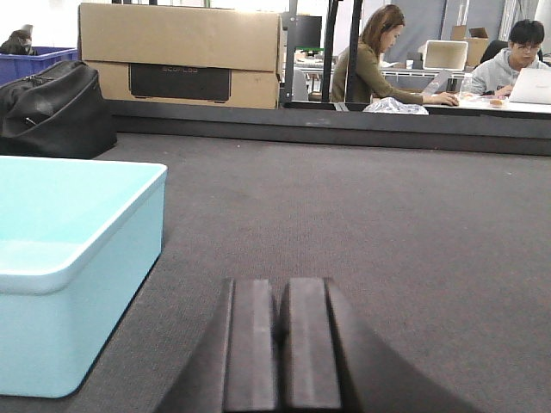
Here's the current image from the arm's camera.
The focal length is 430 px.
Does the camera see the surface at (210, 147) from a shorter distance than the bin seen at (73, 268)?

No

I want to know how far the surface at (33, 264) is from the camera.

Around 17.7 inches

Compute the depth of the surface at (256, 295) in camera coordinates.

Around 3.9 inches

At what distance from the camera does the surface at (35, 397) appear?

Around 11.4 inches

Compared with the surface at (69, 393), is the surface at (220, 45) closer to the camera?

No

